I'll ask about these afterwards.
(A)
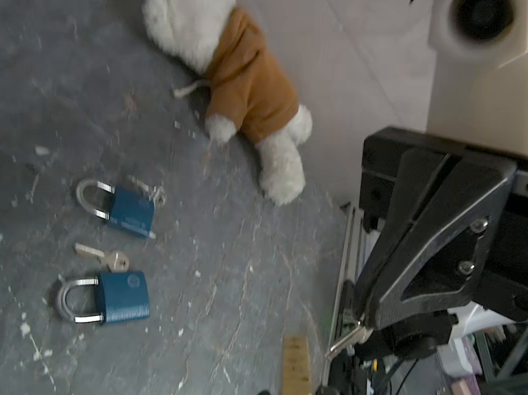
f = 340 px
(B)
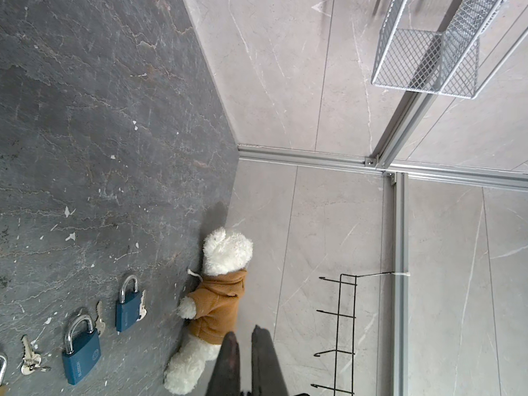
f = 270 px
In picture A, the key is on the left.
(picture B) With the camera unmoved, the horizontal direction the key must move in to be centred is right.
